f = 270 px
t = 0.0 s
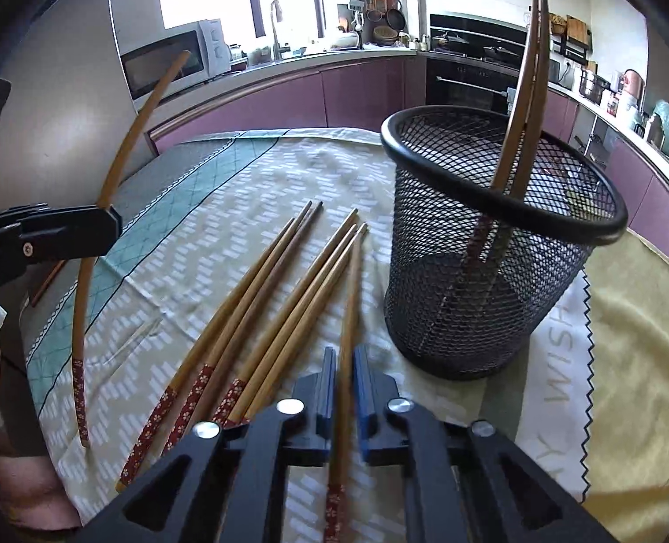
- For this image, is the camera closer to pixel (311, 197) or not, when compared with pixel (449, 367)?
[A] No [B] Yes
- A
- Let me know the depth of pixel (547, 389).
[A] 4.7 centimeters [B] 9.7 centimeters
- B
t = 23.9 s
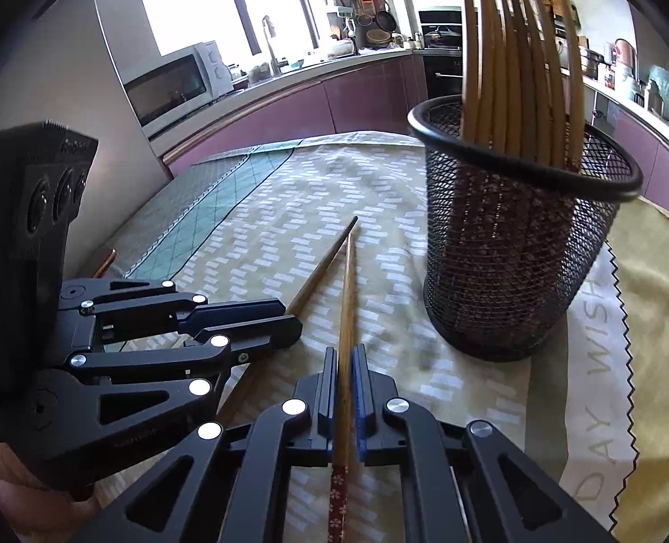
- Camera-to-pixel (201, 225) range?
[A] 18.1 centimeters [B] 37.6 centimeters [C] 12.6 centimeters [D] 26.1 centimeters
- D
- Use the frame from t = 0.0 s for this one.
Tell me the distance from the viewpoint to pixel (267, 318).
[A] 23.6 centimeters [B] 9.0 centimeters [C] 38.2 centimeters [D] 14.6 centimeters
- D
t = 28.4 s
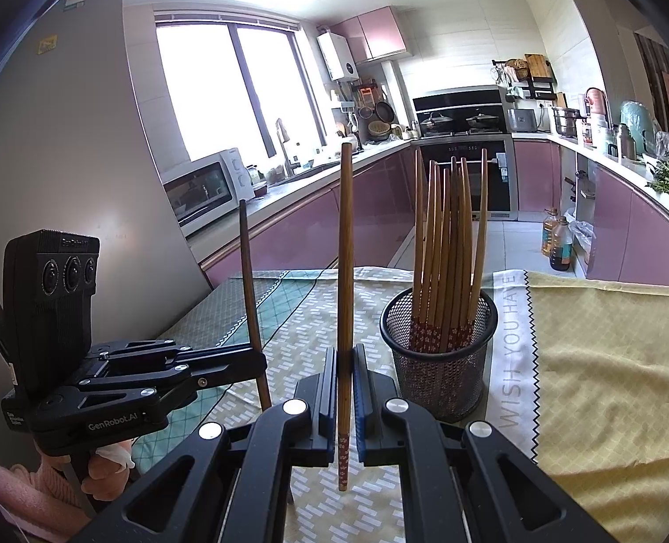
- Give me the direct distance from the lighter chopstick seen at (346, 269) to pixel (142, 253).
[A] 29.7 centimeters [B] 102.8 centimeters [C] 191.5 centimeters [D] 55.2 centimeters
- D
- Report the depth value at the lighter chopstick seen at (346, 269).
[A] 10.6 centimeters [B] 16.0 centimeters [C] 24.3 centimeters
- A
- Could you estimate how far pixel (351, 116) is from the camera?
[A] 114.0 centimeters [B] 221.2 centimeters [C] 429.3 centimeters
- B
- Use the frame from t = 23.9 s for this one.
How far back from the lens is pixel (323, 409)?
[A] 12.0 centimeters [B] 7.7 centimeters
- B
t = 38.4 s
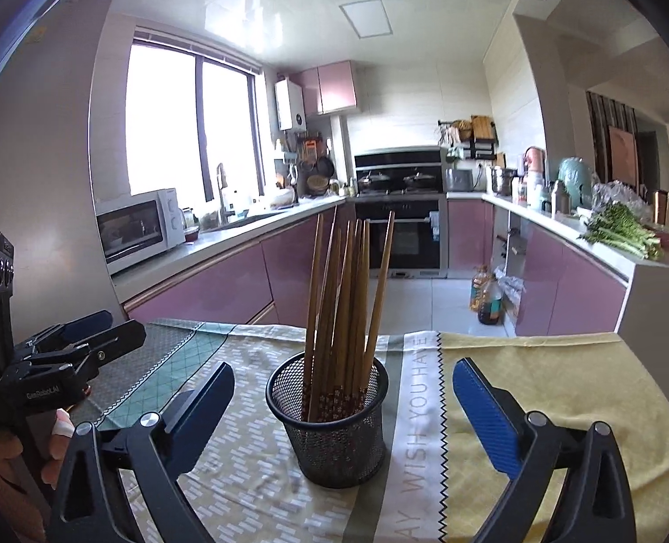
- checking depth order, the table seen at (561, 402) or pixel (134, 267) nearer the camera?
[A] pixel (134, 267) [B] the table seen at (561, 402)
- B
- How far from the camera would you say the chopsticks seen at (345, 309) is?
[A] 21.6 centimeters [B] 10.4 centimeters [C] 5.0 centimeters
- A
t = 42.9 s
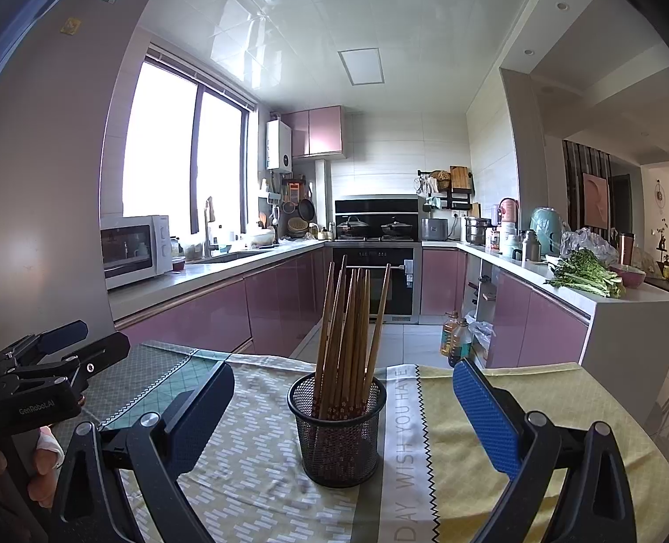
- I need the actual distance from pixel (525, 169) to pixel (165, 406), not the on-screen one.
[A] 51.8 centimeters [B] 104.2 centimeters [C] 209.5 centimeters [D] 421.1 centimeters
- C
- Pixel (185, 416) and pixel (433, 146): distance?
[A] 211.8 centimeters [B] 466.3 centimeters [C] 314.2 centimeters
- C
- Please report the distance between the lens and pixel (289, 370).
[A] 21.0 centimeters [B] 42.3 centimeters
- B
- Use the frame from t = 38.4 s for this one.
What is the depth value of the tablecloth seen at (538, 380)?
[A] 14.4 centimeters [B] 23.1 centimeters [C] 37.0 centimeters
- B
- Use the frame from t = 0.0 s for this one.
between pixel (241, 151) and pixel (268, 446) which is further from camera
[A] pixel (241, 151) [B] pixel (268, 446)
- A
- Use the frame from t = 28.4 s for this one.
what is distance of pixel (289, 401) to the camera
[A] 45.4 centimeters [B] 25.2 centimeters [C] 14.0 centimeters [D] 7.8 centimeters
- D
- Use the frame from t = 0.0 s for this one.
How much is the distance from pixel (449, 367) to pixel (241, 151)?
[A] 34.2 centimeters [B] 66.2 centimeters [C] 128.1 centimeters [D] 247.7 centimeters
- A
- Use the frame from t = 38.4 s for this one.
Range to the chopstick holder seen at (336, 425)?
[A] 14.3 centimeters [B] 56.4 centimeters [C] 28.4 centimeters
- A
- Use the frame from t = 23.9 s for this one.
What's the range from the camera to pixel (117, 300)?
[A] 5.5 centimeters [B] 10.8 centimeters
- B
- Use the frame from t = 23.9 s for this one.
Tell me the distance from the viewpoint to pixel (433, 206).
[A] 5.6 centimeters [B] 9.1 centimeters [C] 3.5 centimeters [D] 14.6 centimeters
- B
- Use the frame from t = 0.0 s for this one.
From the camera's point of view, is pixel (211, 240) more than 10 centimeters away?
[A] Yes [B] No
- A
